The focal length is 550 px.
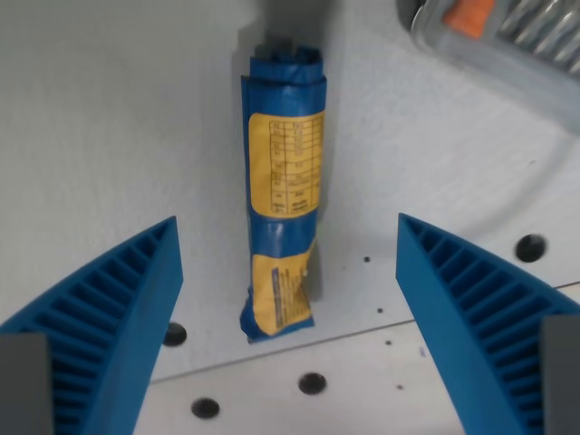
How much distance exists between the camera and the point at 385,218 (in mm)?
297

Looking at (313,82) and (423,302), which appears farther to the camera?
(313,82)

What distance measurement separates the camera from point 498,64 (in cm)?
24.6

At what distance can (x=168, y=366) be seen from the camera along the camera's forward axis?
339mm

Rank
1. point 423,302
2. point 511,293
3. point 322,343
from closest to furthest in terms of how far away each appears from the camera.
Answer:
point 511,293
point 423,302
point 322,343

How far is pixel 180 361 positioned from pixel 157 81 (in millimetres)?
171

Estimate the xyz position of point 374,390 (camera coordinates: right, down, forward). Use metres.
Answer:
(0.053, 0.107, 0.353)

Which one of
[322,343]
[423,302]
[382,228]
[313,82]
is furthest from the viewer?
[322,343]

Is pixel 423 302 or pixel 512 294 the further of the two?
pixel 423 302

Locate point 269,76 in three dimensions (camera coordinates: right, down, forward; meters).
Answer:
(-0.010, -0.062, 0.232)

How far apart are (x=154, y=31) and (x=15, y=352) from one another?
0.192 metres

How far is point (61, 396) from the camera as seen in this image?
0.091 m

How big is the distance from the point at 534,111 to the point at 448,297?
190 millimetres

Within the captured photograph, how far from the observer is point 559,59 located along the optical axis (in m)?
0.248

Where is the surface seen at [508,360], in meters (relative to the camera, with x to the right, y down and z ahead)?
(0.040, 0.025, 0.101)

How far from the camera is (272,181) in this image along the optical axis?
0.817 feet

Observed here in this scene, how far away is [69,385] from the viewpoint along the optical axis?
0.312 ft

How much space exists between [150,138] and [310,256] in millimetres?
107

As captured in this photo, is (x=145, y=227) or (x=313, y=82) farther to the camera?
(x=145, y=227)

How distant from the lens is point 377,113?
0.884 feet

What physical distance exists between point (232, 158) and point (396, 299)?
0.128 m

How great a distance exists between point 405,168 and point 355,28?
2.93 inches

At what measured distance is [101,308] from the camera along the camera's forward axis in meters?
0.115
